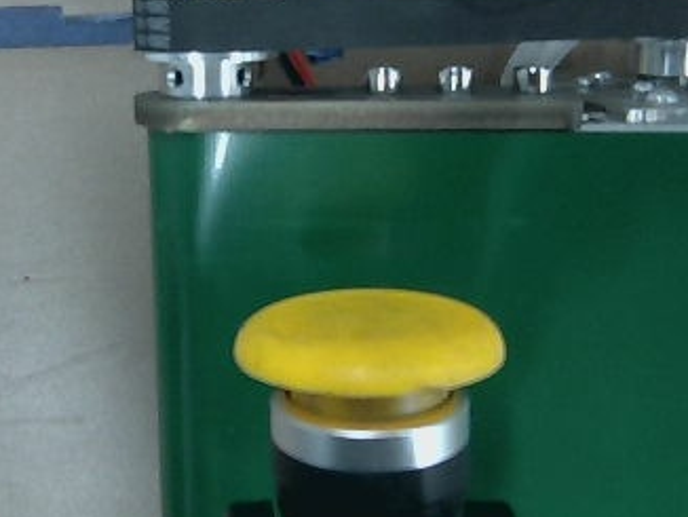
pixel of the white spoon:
White spoon not found
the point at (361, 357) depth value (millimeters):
139
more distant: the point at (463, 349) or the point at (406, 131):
point at (406, 131)
